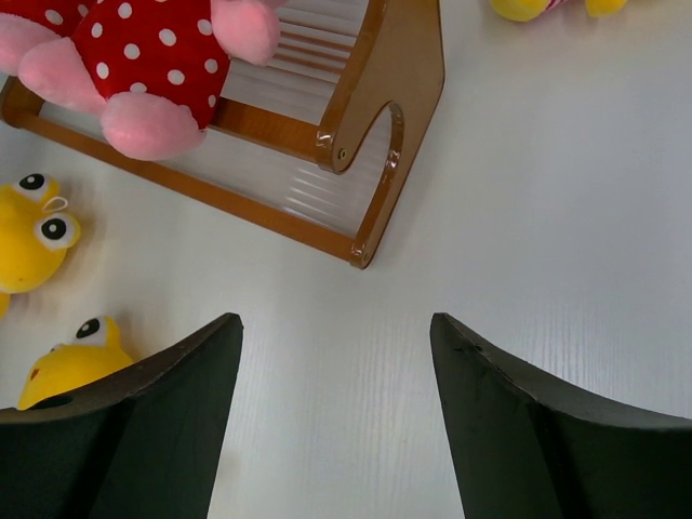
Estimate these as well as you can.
- Say whether the point at column 560, row 433 sits closer to the lens than the point at column 534, row 197 does. Write 1 for yes and 0 for no.
- 1
- depth from camera for the point at column 673, row 128
Tell me briefly.
- The camera is 0.333m from the point at column 673, row 128.
- How much greater is the camera distance to the point at column 276, row 393 than to the point at column 37, row 83? Tell me briefly.
- The gap is 0.178m.
- In this picture, how far from the camera is the point at column 518, row 429? Tell me briefly.
- Around 0.077m.
- So how far is the point at column 560, row 433 from the point at column 534, row 197? Tell me briefly.
- 0.328m
